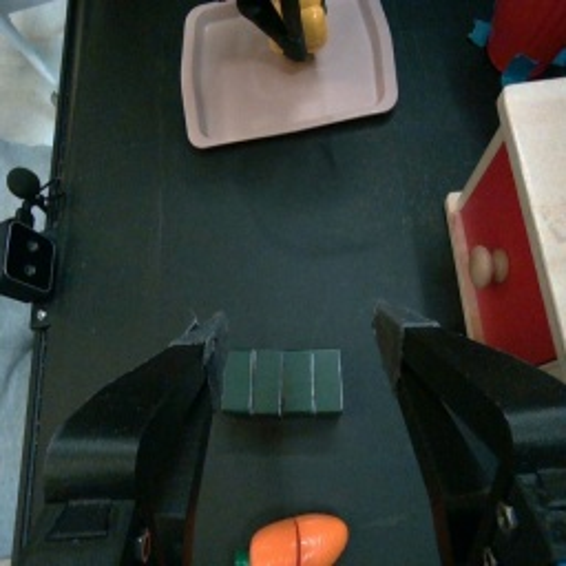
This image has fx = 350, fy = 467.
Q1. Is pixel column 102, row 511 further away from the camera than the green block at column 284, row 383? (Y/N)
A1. N

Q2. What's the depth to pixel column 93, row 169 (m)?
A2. 0.361 m

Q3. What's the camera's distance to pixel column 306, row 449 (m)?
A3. 0.270 m

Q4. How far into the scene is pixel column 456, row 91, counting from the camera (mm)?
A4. 360 mm

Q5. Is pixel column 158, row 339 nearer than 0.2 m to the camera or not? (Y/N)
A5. N

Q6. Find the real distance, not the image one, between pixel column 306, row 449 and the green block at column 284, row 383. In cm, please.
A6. 5.0 cm

